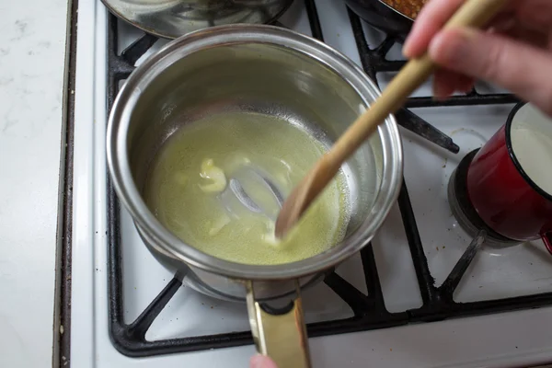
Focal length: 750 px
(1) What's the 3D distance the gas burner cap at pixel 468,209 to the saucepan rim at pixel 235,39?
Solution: 0.203 m
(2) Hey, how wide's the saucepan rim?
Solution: 0.180 m
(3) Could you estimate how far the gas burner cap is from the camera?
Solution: 0.536 m
